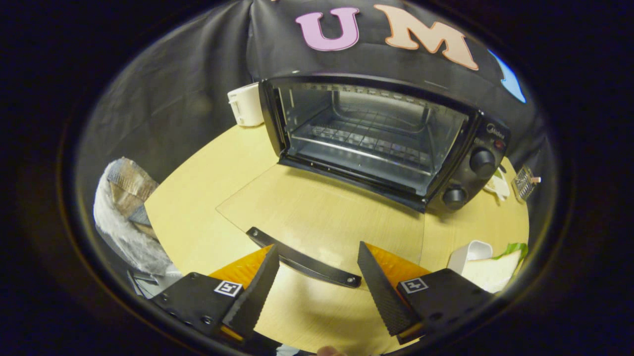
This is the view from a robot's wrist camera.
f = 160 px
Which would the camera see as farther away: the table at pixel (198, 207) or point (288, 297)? The table at pixel (198, 207).
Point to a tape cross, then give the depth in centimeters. Not in view.
